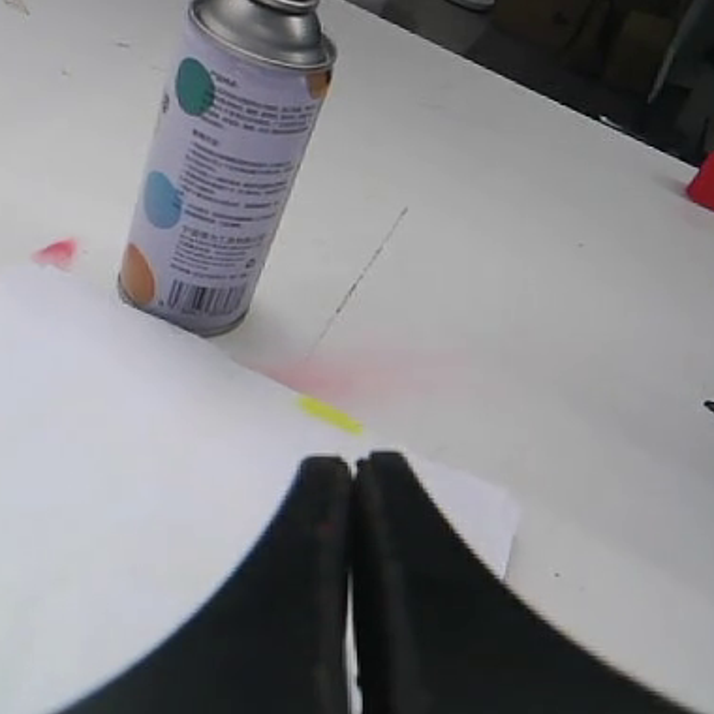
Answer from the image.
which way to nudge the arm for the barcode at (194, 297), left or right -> Left
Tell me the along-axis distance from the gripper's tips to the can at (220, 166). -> 249 mm
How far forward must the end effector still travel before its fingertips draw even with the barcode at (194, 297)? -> 265 mm
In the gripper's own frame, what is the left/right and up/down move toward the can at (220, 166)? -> Left: 49 mm, then up: 0 mm
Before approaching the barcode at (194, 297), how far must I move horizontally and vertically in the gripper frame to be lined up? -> Left: 65 mm, then down: 59 mm
